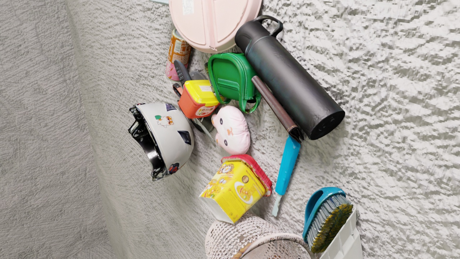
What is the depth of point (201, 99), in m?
0.770
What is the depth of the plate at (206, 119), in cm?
91.6
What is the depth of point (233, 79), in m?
0.659
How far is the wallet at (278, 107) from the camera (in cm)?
59.7
